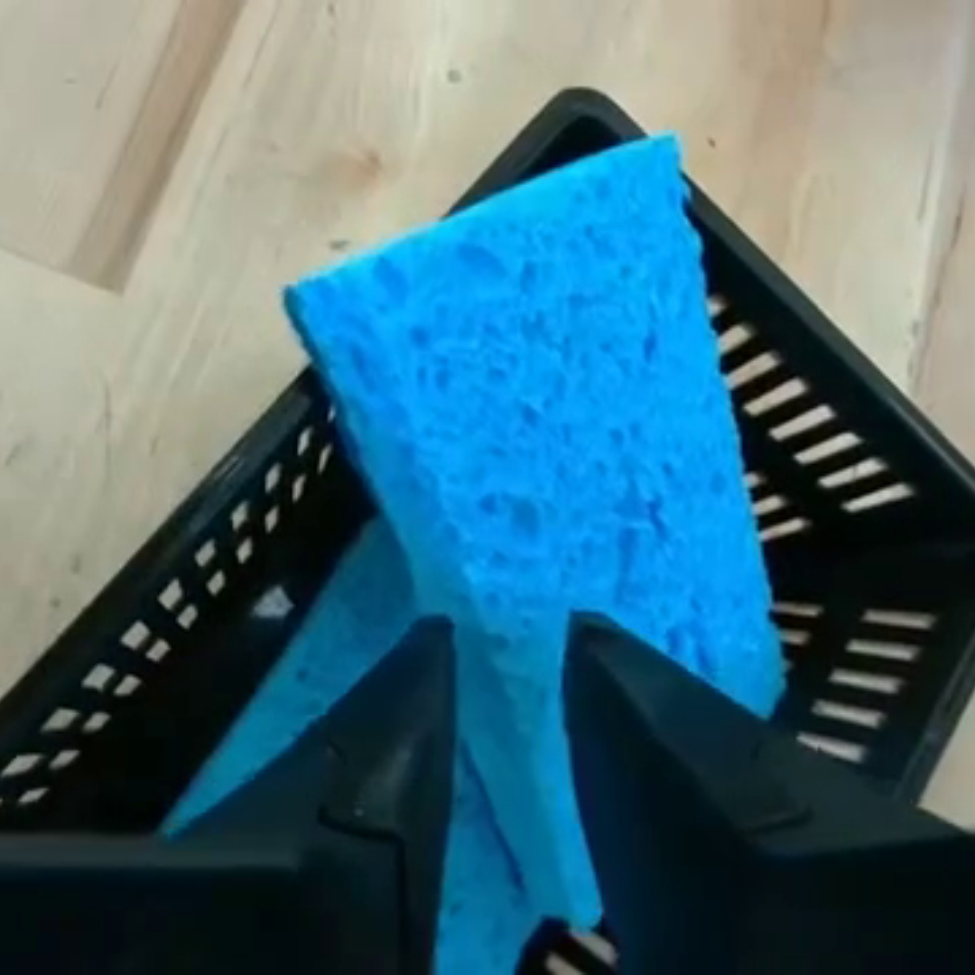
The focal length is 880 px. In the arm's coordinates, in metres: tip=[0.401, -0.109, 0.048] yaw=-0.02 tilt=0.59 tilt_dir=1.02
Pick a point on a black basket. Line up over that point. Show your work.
Black basket: at (862, 586)
Spot straight below the gripper: (516, 649)
Gap right in the image ≈ 0.072 m
Gap up in the image ≈ 0.009 m
Image right, in the arm's axes = (cos(yaw), sin(yaw)) = (cos(-0.02), sin(-0.02)) = (1.000, -0.020)
Image up, in the arm's axes = (-sin(yaw), cos(yaw)) = (0.020, 1.000)
Move = gap right × image right + gap up × image up = 0.072 × (1.000, -0.020) + 0.009 × (0.020, 1.000) = (0.072, 0.008) m
Target = tip + move = (0.401, -0.109) + (0.072, 0.008) = (0.473, -0.101) m
Distance to move = √(0.072² + 0.008²) = 0.072 m
Lined up before moving (within 0.02 m)? 0.072 ≥ 0.02, so no
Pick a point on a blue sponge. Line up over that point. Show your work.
Blue sponge: at (551, 488)
Spot straight below the gripper: (516, 649)
Gap right in the image ≈ 0.002 m
Gap up in the image ≈ 0.019 m
Image right, in the arm's axes = (cos(yaw), sin(yaw)) = (cos(-0.02), sin(-0.02)) = (1.000, -0.020)
Image up, in the arm's axes = (-sin(yaw), cos(yaw)) = (0.020, 1.000)
Move = gap right × image right + gap up × image up = 0.002 × (1.000, -0.020) + 0.019 × (0.020, 1.000) = (0.002, 0.019) m
Target = tip + move = (0.401, -0.109) + (0.002, 0.019) = (0.403, -0.090) m
Distance to move = √(0.002² + 0.019²) = 0.019 m
Lined up before moving (within 0.02 m)? 0.019 < 0.02, so yes
